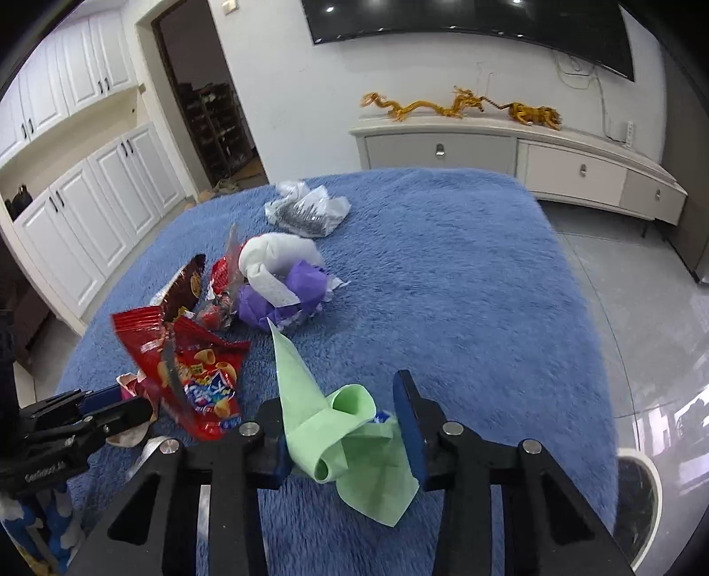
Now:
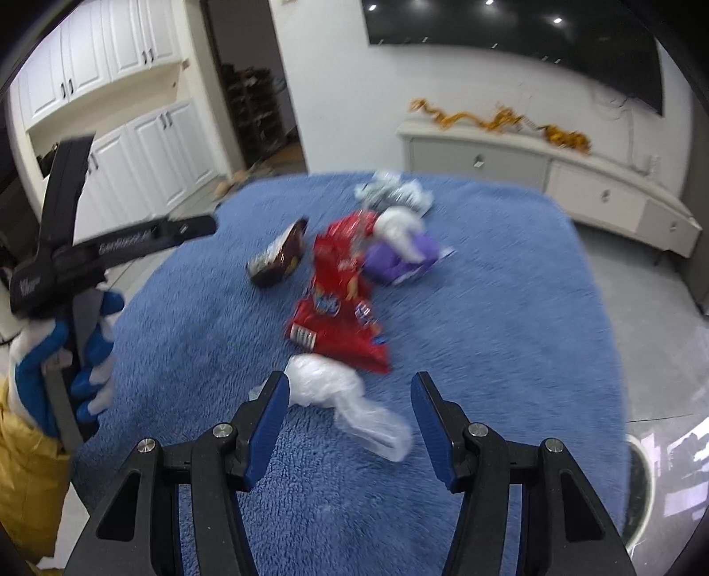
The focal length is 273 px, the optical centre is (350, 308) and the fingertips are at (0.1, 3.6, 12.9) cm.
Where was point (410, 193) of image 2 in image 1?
[313, 204]
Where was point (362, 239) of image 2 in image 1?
[234, 277]
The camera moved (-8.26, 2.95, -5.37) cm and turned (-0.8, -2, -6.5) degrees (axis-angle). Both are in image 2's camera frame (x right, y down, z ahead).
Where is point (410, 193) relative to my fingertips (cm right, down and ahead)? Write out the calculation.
Match in image 1: (313, 204)
Lens distortion: too large to triangulate
Estimated depth ≈ 28.5 cm
Right of the camera ≈ 6.9 cm
Down from the camera ≈ -13.0 cm
Offset = (right, down, depth) - fingertips = (6.9, -13.0, 28.5) - (0.1, 3.6, 12.9) = (6.8, -16.6, 15.6) cm
Between the fingers? no
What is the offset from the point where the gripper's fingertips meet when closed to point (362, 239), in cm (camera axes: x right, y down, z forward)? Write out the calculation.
Match in image 1: (234, 277)
Lens distortion: small
Corrected for the turn = (234, 277) rotated by (0.8, 2, 6.5) degrees = (249, 261)
Parallax in x = 249 - 362 = -113 px
Pixels from centre = 249 - 350 = -101 px
Depth = (focal length × move right - pixels from centre × move ahead) / parallax = (273 × (-8.26) - (-101) × (-5.37)) / (-113) = (-2254.98 - 542.37) / (-113) = -2797.35 / (-113) = 24.8 cm
Right of the camera = (x - centre x) × depth / focal length = (362 - 350) × 24.8 / 273 = 1.1 cm
Down from the camera = (y - centre y) × depth / focal length = (239 - 308) × 24.8 / 273 = -6.3 cm
Offset = (right, down, depth) - fingertips = (1.1, -6.3, 24.8) - (0.1, 3.6, 12.9) = (1.0, -9.9, 11.9) cm
Between the fingers? no
